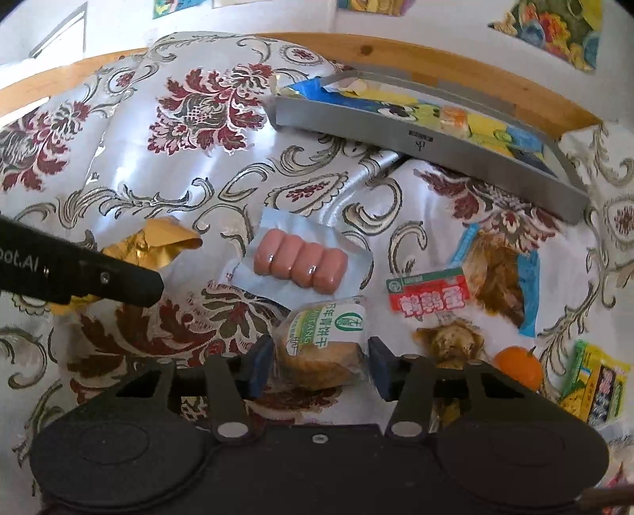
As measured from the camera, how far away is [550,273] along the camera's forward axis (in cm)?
19.4

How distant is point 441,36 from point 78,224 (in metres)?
0.62

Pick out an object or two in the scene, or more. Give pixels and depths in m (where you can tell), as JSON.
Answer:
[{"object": "brown snack", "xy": [452, 345], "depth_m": 0.163}, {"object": "orange", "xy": [519, 367], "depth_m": 0.138}, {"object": "flowered cloth", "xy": [159, 166], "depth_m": 0.254}, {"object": "yellow-green packet", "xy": [594, 384]}, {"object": "red box", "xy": [430, 295], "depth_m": 0.202}, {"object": "sausage pack", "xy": [301, 264], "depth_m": 0.199}]

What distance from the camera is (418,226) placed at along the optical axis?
22.2cm

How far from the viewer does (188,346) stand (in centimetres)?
16.9

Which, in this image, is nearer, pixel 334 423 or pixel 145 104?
pixel 334 423

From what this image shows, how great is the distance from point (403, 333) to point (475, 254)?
0.290ft

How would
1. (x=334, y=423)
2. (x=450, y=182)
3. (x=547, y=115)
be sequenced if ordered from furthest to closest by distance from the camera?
(x=547, y=115), (x=450, y=182), (x=334, y=423)

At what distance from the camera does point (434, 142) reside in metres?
0.24

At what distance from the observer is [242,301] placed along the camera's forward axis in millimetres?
198

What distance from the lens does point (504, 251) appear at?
20.2cm

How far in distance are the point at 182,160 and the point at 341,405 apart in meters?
0.27

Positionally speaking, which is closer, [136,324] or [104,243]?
[136,324]

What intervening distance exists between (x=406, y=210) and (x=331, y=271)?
0.09 meters

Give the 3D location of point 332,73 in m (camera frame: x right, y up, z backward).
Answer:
(0.019, 0.320, -0.398)

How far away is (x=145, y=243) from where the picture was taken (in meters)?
0.14

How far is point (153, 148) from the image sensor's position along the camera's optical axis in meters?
0.26

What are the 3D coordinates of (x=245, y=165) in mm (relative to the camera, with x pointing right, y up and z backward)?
(-79, 114, -293)
